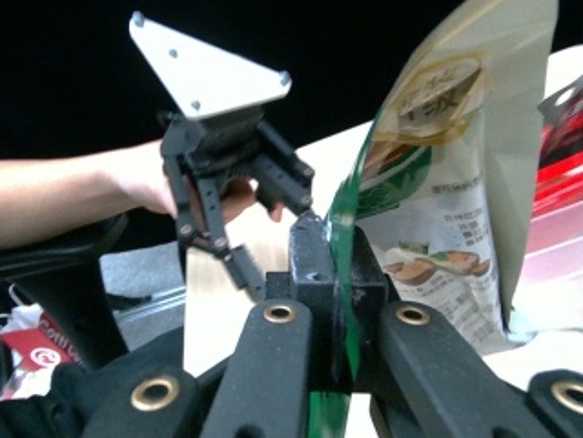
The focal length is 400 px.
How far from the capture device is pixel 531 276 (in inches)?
9.25

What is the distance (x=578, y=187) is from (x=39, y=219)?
44.7 cm

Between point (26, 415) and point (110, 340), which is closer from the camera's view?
point (26, 415)

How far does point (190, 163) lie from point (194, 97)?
0.050 meters

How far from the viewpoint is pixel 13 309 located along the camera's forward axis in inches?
40.76

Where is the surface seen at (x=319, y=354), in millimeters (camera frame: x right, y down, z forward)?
(6, 27, 79)

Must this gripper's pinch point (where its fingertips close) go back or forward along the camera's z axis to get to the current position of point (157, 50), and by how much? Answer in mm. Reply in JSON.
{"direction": "forward", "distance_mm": 99}

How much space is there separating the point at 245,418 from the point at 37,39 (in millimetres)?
1072

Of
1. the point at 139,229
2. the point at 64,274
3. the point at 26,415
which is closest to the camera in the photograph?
the point at 26,415

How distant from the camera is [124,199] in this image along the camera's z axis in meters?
0.370

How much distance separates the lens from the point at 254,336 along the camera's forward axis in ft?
0.206

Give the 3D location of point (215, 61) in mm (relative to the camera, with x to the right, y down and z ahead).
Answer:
(-42, -88, 219)

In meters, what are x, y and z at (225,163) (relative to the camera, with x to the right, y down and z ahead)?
(-0.044, -0.037, 0.262)

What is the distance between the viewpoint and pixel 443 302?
164 millimetres

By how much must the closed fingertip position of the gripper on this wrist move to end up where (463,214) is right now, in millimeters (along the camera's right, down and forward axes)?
(48, -8, 14)

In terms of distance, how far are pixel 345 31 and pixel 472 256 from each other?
81.4cm

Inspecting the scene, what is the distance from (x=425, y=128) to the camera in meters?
0.098

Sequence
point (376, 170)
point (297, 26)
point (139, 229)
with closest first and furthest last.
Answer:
point (376, 170), point (297, 26), point (139, 229)

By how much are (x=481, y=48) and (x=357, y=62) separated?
2.840 feet

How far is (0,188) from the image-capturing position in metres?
0.372

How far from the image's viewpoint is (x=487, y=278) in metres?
0.158

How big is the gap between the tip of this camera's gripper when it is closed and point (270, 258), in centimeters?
28.3

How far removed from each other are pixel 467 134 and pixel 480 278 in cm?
7.6

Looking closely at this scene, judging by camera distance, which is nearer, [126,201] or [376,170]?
[376,170]

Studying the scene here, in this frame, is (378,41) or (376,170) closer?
(376,170)

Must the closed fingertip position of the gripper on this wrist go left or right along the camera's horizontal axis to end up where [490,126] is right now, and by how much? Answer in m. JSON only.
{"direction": "right", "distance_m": 0.046}

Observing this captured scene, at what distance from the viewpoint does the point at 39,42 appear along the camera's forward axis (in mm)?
864
